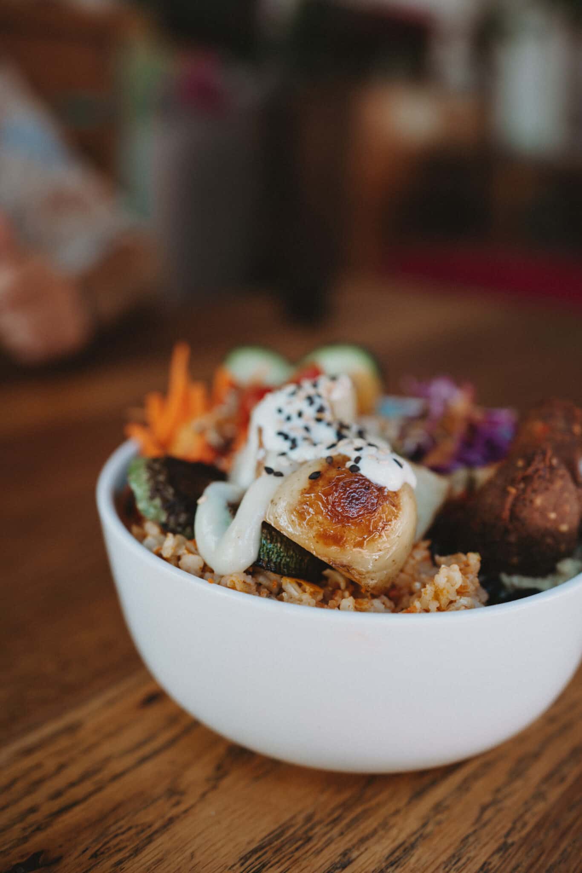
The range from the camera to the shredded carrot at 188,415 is 0.384 meters.
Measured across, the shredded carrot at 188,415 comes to 0.050 meters.
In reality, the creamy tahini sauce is 0.044 meters wide.
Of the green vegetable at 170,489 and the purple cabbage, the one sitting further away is the purple cabbage.
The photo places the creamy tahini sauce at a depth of 0.311 meters.
